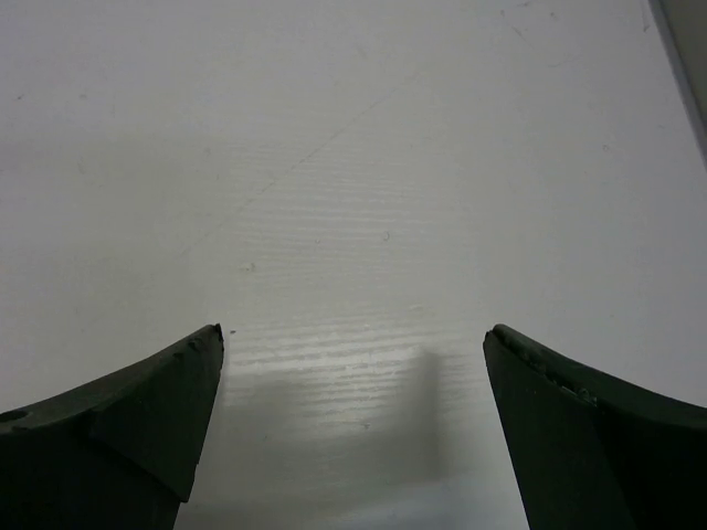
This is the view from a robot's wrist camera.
How much distance separates the camera from pixel (19, 336), in cm? 14.6 cm
Of pixel (647, 19) and pixel (114, 178), which one is farther from the camera? pixel (647, 19)
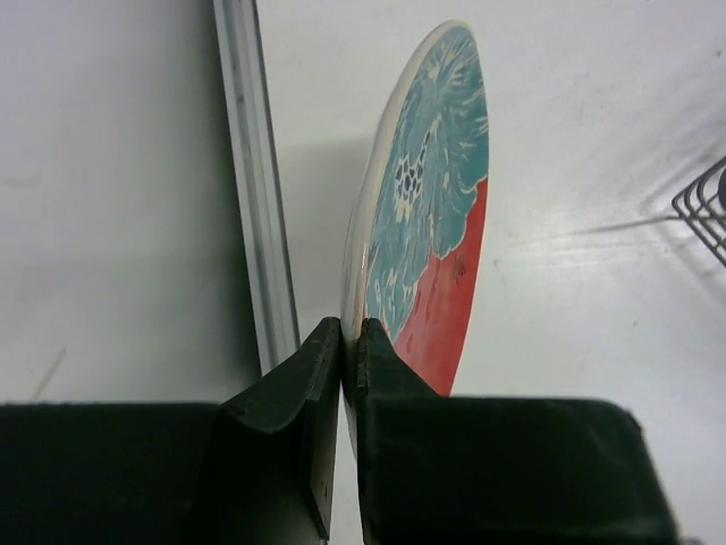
How much distance separates the camera from pixel (657, 451), in cm? 36.2 cm
Of pixel (66, 137) and pixel (335, 349), which one is farther from the camera? pixel (66, 137)
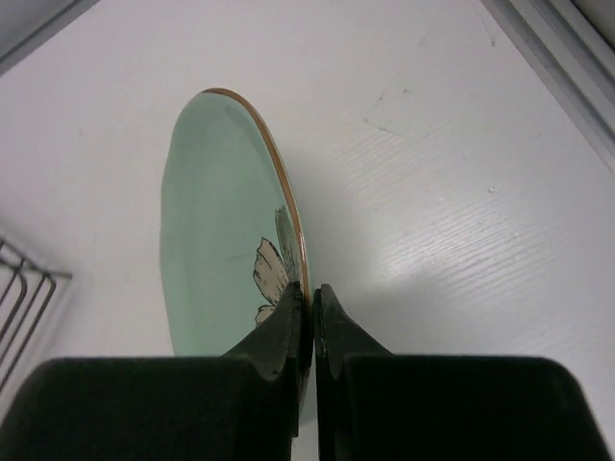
How much distance separates the camera from pixel (370, 31), in cm? 27.3 cm
Of pixel (489, 38) and pixel (165, 103), which one is farther from the camera? pixel (165, 103)
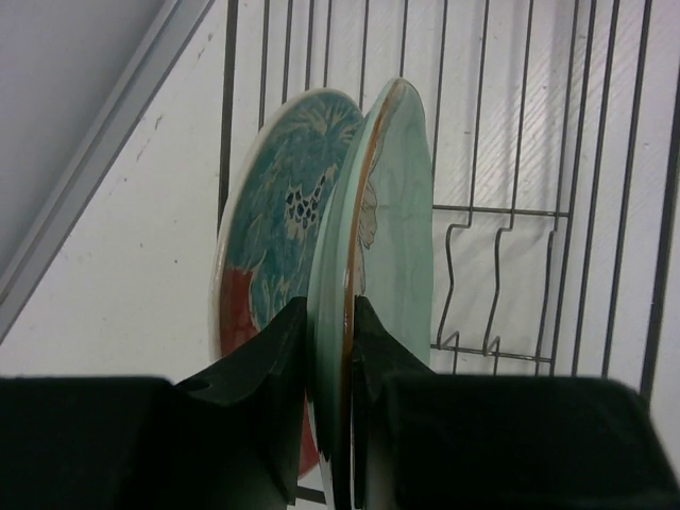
How much distance separates the camera from pixel (160, 371), in cm? 40.4 cm
Of pixel (60, 255) and pixel (79, 17), which one is farther from the camera? pixel (60, 255)
